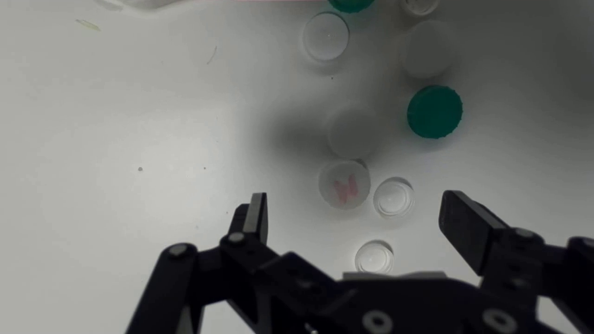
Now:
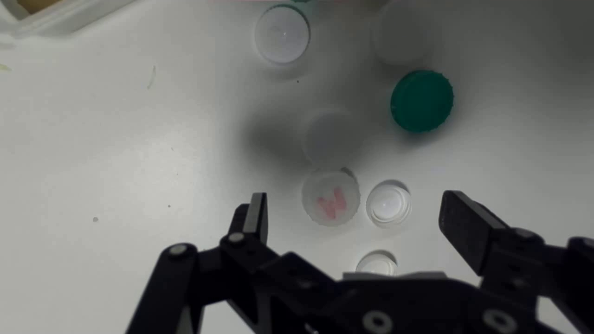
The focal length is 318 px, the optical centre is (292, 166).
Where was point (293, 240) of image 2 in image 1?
[305, 217]
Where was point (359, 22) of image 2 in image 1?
[391, 36]
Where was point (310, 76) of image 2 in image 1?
[343, 75]
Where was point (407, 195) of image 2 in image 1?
[411, 192]
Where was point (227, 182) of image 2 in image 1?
[258, 156]
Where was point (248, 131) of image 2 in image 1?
[284, 114]
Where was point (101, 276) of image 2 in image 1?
[134, 222]
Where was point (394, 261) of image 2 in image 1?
[392, 252]
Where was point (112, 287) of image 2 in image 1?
[141, 234]
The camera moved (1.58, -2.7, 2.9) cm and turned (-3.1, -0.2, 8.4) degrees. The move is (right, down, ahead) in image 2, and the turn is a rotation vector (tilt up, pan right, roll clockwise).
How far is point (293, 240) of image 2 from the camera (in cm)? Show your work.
Match in image 1: (305, 217)
Lens distortion: small
Corrected for the turn = (305, 217) rotated by (3.1, 0.2, -8.4) degrees = (312, 197)
Disparity in y = 197 - 240 = -43 px
Pixels from centre = 197 - 166 = 31 px
Depth = (focal length * move down - pixels from centre * move ahead) / disparity = (318 * (-2.7) - 31 * 2.9) / (-43) = (-858.6 - 89.9) / (-43) = -948.5 / (-43) = 22.1 cm
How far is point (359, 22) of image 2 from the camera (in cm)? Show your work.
Match in image 1: (391, 36)
Lens distortion: small
Corrected for the turn = (391, 36) rotated by (3.1, 0.2, -8.4) degrees = (373, 2)
Disparity in y = 2 - 22 = -20 px
Pixels from centre = 2 - 166 = -164 px
Depth = (focal length * move down - pixels from centre * move ahead) / disparity = (318 * (-2.7) - (-164) * 2.9) / (-20) = (-858.6 - (-475.6)) / (-20) = -383 / (-20) = 19.1 cm
